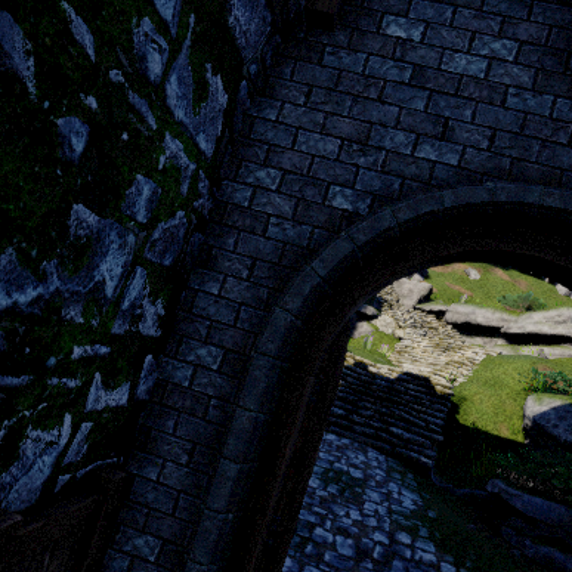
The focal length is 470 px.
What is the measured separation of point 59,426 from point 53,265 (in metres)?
0.95

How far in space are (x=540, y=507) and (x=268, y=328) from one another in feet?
24.7

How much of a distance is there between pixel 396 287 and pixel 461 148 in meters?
24.4

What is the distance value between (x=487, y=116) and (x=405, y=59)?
79 centimetres

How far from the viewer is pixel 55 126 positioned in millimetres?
2063

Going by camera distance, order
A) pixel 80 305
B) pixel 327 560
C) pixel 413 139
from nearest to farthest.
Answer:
pixel 80 305
pixel 413 139
pixel 327 560

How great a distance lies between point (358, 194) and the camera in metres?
3.69

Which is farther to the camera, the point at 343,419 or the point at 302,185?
the point at 343,419

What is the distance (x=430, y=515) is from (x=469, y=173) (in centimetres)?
644

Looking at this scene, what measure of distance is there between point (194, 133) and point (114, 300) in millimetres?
1219

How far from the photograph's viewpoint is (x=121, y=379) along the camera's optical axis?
315 centimetres

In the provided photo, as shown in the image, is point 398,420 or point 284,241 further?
point 398,420

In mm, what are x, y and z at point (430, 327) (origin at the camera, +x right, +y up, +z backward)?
(7419, -2148, -23611)

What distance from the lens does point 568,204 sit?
3.17 metres

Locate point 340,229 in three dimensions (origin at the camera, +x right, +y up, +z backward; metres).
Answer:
(0.43, 0.42, -3.66)

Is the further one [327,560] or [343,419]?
[343,419]

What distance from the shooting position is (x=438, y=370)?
57.7 feet

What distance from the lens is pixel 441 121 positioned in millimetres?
3695

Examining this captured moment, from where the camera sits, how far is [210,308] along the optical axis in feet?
12.2

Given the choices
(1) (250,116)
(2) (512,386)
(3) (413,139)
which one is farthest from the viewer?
(2) (512,386)

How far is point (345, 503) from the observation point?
24.1ft

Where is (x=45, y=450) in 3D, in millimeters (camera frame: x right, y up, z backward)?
(-1282, -884, -2553)

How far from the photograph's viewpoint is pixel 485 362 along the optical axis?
17399 mm
